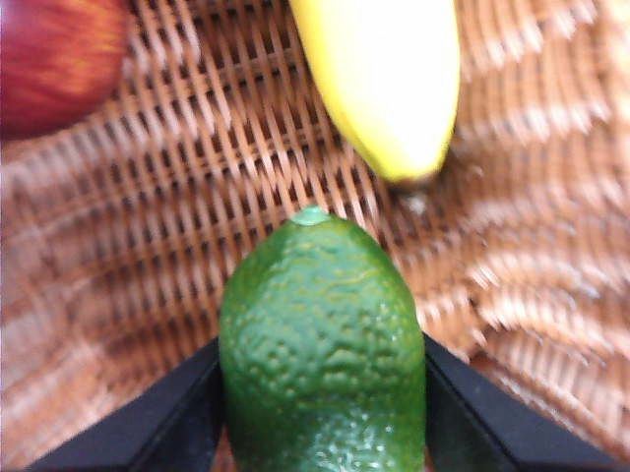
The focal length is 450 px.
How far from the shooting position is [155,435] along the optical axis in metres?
0.08

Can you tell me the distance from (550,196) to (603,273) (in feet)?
0.07

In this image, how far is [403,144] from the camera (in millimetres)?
114

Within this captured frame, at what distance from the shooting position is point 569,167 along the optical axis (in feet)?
0.36

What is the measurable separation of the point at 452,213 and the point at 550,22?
0.06 meters

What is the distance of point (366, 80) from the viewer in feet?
0.36

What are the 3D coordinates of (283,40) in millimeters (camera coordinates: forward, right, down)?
(141, -12, -62)

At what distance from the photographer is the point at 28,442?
0.13 m

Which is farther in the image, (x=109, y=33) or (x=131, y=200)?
(x=131, y=200)

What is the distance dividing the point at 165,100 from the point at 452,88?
0.288 ft

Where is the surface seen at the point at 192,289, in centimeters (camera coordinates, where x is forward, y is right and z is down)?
(15.5, -4.5, 1.8)

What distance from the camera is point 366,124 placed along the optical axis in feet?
0.37

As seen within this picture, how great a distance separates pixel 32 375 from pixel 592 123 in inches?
6.51

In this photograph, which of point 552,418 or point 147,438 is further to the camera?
point 552,418

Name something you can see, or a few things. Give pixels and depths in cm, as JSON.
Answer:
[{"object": "avocado", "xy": [323, 365], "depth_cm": 8.2}]

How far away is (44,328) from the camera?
0.14m

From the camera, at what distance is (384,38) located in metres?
0.10

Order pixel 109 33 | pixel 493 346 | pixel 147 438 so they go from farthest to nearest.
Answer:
pixel 493 346
pixel 109 33
pixel 147 438
